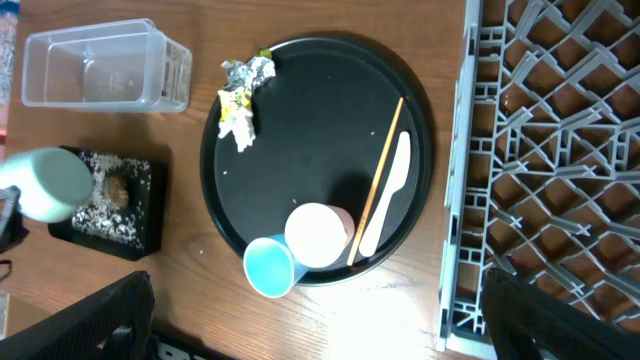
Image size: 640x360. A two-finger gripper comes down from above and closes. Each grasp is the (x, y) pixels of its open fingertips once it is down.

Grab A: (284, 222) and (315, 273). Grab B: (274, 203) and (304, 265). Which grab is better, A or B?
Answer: A

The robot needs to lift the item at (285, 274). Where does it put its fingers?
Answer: [[284, 222], [316, 273]]

